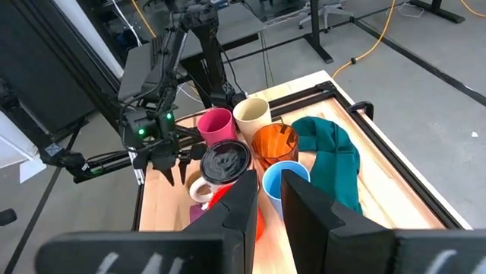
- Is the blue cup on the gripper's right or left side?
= right
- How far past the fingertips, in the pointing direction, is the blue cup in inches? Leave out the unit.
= 11.1
